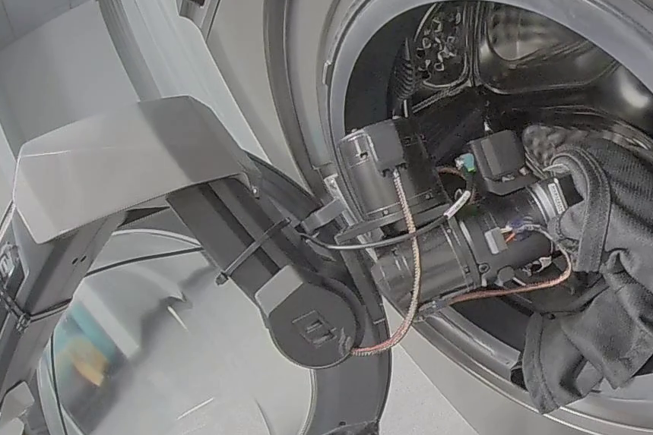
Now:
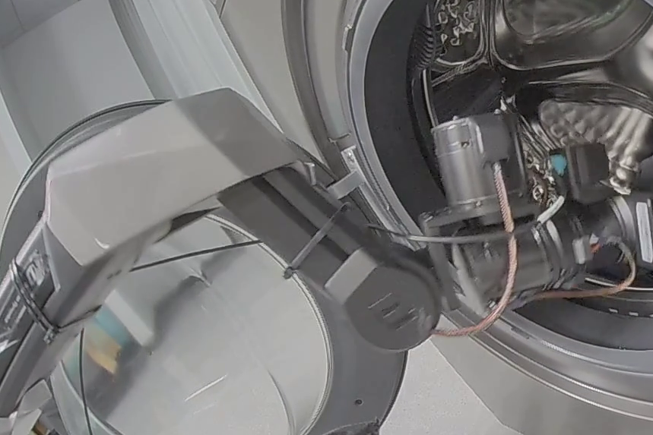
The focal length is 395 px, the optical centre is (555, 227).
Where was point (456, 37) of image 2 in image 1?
[440, 62]
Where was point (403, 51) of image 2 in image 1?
[382, 85]
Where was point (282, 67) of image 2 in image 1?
[266, 95]
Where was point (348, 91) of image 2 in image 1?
[329, 123]
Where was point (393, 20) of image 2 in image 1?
[370, 59]
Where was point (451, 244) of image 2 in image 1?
moved
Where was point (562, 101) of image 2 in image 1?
[545, 125]
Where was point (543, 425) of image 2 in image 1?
out of view
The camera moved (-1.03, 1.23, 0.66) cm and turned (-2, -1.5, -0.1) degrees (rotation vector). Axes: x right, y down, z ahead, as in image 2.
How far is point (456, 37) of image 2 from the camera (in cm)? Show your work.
Same point in image 1: (440, 62)
Lens distortion: too large to triangulate
Depth ≈ 49.5 cm
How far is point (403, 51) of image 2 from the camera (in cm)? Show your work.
Same point in image 1: (382, 85)
Lens distortion: too large to triangulate
Depth ≈ 26.0 cm
